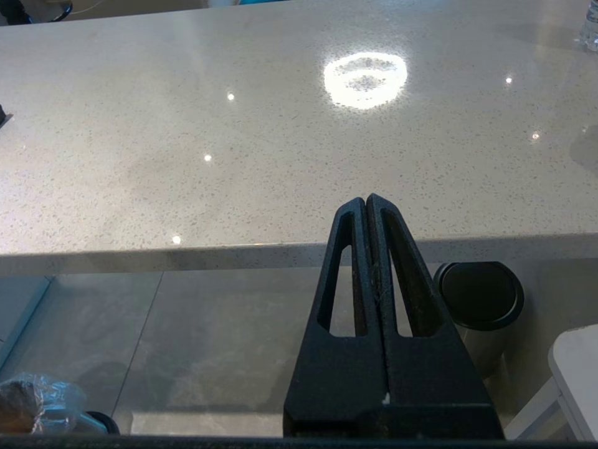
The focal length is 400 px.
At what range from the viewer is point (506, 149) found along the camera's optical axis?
0.409 metres

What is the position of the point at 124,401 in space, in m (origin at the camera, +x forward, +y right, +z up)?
(1.148, -0.483, -0.493)

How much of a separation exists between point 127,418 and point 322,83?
40.90 inches

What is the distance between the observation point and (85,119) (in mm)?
577

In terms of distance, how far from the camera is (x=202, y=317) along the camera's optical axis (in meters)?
1.280

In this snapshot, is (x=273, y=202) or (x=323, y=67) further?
(x=323, y=67)

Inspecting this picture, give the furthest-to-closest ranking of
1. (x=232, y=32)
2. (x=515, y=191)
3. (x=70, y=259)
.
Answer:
1. (x=232, y=32)
2. (x=70, y=259)
3. (x=515, y=191)

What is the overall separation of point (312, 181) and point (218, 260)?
0.410 feet

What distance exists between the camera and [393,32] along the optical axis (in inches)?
24.38

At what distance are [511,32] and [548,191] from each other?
0.338 metres

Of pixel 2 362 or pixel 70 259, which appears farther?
pixel 2 362

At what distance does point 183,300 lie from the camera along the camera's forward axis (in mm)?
1330

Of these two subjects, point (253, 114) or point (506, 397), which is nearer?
point (253, 114)

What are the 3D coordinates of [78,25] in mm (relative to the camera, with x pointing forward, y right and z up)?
(819, -430, 390)

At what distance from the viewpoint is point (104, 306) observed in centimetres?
136.4

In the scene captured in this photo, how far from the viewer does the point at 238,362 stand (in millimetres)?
1166

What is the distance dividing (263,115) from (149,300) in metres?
1.018

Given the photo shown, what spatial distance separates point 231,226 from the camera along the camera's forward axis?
0.399 m

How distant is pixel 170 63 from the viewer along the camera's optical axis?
0.655 m

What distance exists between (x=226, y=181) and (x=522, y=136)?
32.9 centimetres

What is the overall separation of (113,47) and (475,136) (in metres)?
0.634

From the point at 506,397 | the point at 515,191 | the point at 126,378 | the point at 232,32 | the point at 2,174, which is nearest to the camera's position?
the point at 515,191

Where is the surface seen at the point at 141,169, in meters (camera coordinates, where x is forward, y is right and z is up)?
(0.481, -0.182, 0.063)
